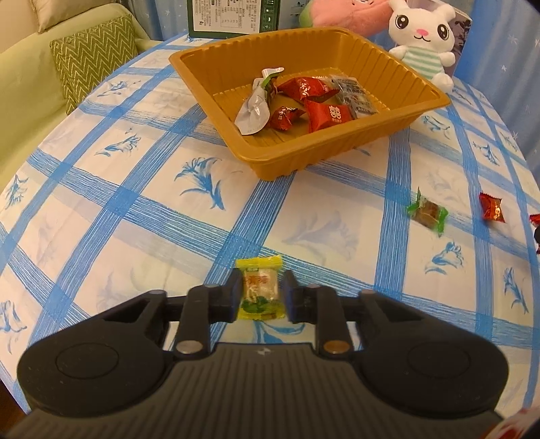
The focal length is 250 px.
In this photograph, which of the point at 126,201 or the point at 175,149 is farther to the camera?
the point at 175,149

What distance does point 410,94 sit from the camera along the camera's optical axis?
258 millimetres

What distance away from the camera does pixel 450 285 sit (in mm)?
169

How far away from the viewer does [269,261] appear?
0.519 ft

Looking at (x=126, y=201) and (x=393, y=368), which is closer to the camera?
(x=393, y=368)

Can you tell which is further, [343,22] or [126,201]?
[343,22]

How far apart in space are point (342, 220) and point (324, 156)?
0.064 m

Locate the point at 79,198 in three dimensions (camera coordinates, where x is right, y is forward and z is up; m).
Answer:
(-0.185, 0.204, 0.015)

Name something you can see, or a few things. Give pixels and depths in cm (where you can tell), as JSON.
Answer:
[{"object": "yellow candy", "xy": [259, 292], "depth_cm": 14.3}, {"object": "orange tray", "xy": [337, 152]}]

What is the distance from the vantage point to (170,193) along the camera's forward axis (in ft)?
0.693

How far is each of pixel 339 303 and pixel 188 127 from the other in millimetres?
243

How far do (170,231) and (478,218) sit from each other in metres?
0.319

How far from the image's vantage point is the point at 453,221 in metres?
0.206

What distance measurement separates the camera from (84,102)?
0.291 m

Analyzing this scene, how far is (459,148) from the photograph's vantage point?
10.57 inches

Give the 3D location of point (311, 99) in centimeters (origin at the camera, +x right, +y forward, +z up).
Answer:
(5.3, 25.3, 12.5)

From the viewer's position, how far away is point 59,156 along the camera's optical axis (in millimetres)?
236

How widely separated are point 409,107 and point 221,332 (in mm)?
249
